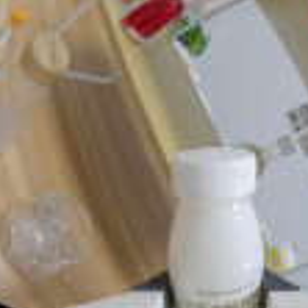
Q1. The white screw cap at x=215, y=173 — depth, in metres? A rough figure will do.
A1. 0.08 m.

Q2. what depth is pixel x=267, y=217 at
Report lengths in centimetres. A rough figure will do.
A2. 189 cm.

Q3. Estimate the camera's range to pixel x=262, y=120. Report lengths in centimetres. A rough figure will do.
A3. 183 cm.

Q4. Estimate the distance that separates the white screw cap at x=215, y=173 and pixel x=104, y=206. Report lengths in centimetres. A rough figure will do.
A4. 29 cm.

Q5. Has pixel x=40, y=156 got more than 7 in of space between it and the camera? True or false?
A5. True.

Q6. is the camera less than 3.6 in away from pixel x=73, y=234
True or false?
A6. False.

